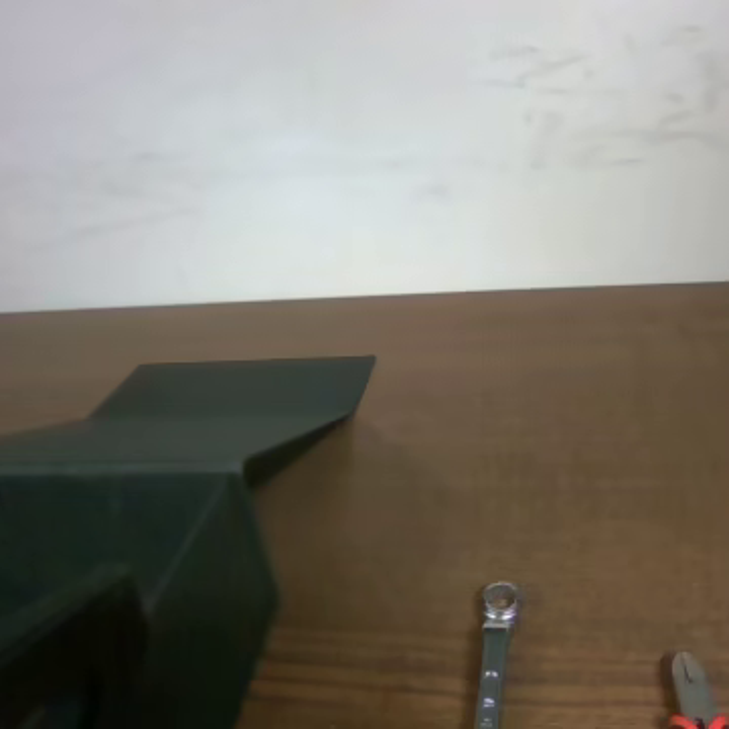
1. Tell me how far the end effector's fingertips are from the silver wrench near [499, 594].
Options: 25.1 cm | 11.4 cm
25.1 cm
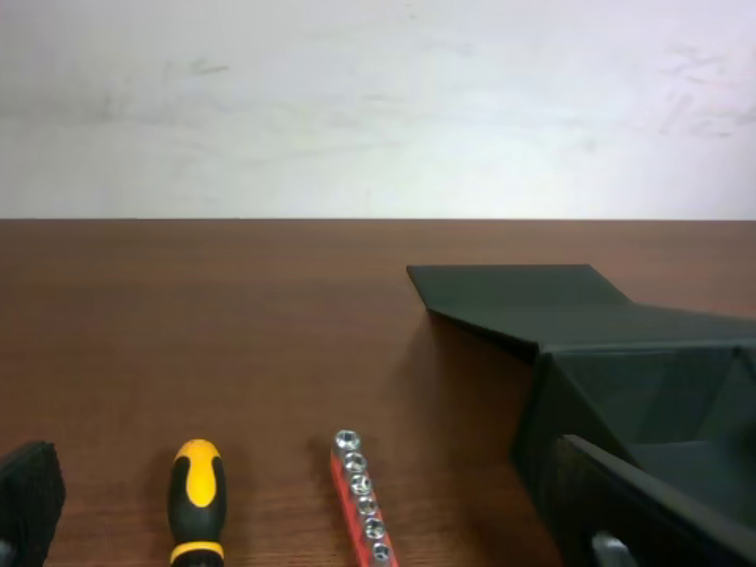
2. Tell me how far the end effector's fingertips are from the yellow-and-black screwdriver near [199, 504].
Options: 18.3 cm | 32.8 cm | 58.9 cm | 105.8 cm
18.3 cm
